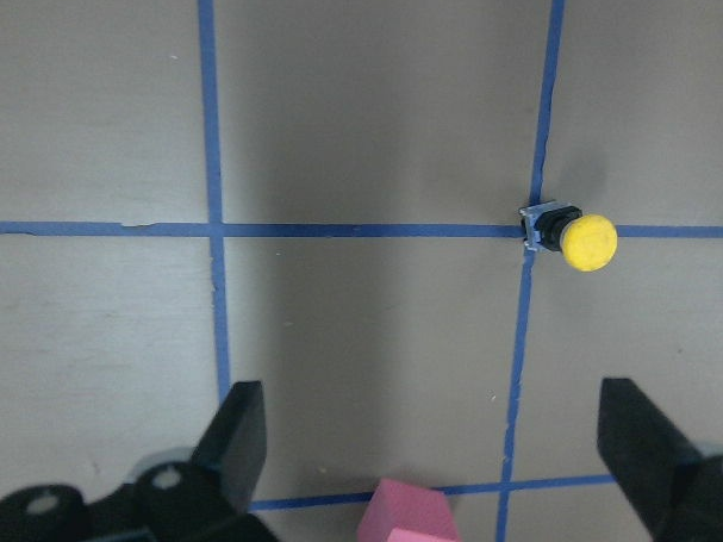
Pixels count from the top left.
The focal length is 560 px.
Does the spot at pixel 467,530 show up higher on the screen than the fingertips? no
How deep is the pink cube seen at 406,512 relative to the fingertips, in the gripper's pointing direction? ~252mm
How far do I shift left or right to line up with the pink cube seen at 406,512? 4mm to the left
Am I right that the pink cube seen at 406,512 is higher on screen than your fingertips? no
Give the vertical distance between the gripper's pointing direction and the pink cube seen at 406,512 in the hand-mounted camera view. 229mm down
